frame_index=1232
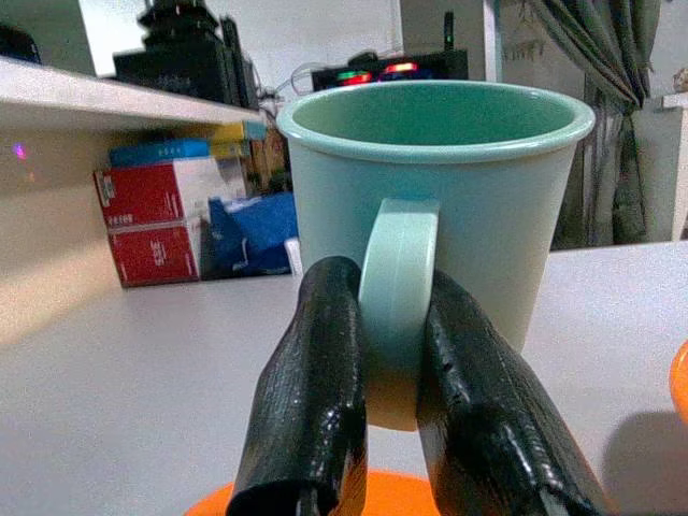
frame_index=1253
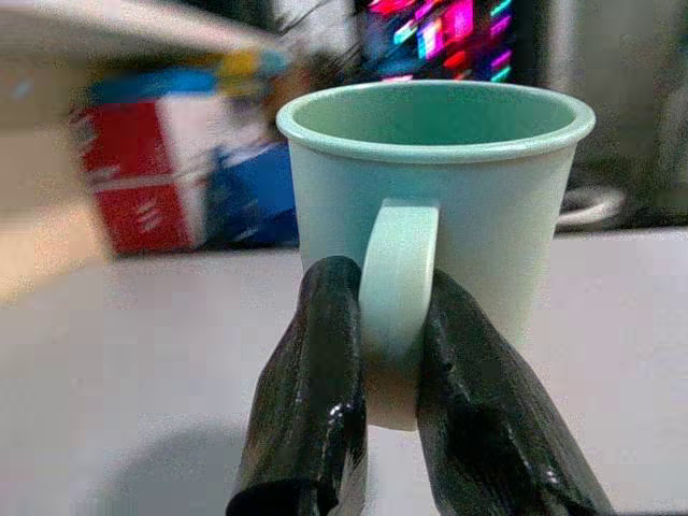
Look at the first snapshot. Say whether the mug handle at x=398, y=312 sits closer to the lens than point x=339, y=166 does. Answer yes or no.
yes

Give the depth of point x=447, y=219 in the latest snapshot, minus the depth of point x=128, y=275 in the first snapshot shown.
-26.9 inches

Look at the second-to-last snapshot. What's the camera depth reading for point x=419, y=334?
2.9 inches

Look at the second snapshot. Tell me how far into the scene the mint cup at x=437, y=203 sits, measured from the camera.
3.7 inches

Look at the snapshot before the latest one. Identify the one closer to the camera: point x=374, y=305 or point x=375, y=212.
point x=374, y=305

